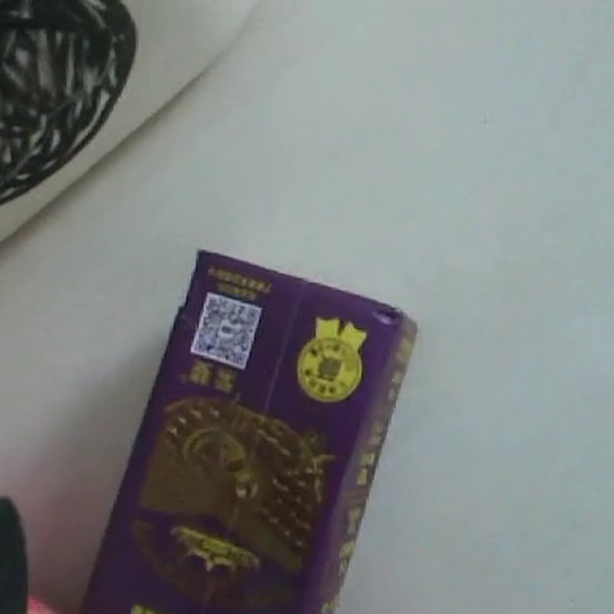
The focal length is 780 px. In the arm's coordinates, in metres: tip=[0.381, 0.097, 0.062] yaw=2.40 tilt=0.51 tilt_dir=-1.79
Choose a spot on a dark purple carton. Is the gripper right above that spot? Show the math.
Dark purple carton: pixel (253, 480)
Going straight down, the gripper lands at: (406, 500)
Offset right in the picture ≈ -0.027 m
Offset up in the picture ≈ 0.007 m
Picture right, in the arm's axes = (cos(yaw), sin(yaw)) = (cos(2.40), sin(2.40)) = (-0.737, 0.675)
Picture up, in the arm's axes = (-sin(yaw), cos(yaw)) = (-0.675, -0.737)
Move = offset right * picture right + offset up * picture up = -0.027 * (-0.737, 0.675) + 0.007 * (-0.675, -0.737) = (0.015, -0.023) m
Target = tip + move = (0.381, 0.097) + (0.015, -0.023) = (0.396, 0.074) m
Length of the move = sqrt(0.015^2 + (-0.023)^2) = 0.027 m
Lined up (within 0.02 m)? 0.027 >= 0.02, so no
